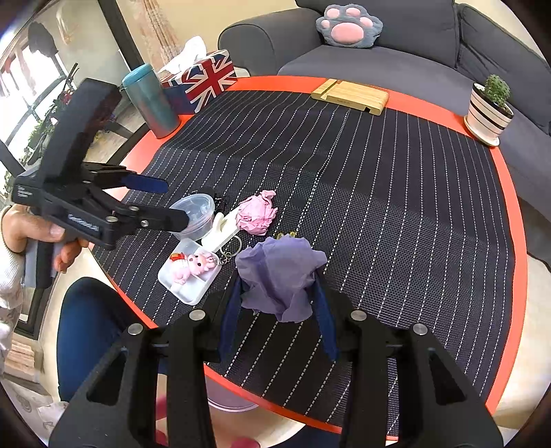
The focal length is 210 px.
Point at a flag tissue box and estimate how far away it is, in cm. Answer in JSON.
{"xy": [202, 78], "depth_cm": 35.3}
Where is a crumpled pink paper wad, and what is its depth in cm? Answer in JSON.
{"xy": [257, 213], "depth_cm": 18.9}
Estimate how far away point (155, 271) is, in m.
0.214
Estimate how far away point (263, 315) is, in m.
0.173
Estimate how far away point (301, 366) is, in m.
0.145
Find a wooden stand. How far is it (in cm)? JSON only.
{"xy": [349, 94], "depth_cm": 30.0}
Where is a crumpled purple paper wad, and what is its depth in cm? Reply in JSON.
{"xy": [278, 272], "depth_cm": 10.8}
